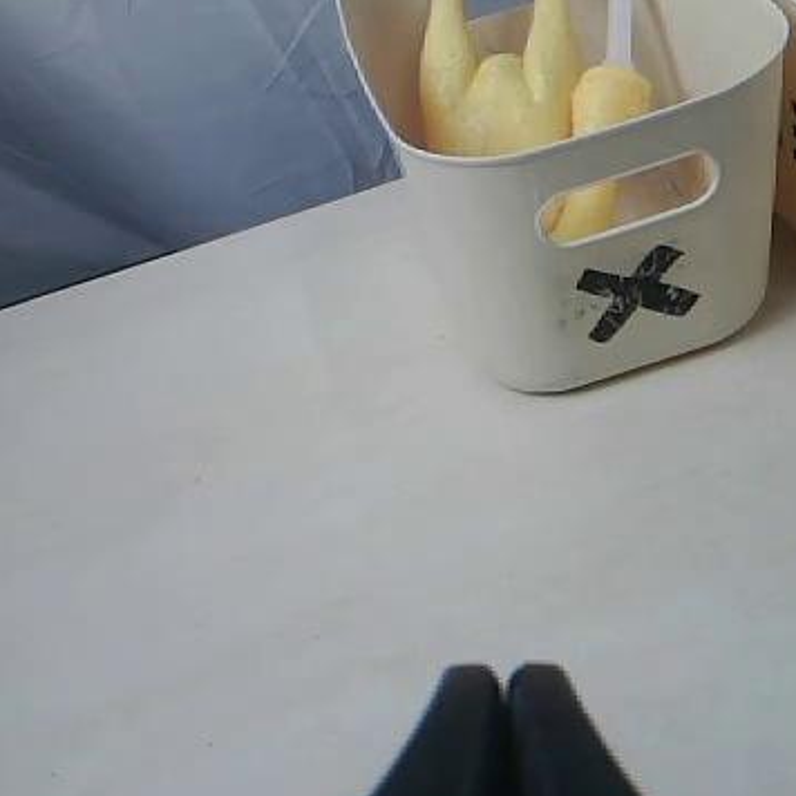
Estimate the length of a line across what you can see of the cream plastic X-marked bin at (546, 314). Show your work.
Physical size ≈ 16.3 cm
Edge pixels: (408, 176), (774, 176)
Size in pixels = 774 − 408 = 366 px
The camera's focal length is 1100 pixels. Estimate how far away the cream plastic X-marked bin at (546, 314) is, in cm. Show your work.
Distance = focal length × physical size ÷ size in pixels = 1100 × 16.3 ÷ 366 = 49.0 cm
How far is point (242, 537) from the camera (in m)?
0.518
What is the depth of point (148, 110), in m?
0.815
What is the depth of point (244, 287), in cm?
66.0
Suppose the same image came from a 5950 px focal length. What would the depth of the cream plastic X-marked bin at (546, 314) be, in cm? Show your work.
Distance = focal length × physical size ÷ size in pixels = 5950 × 16.3 ÷ 366 = 265.0 cm
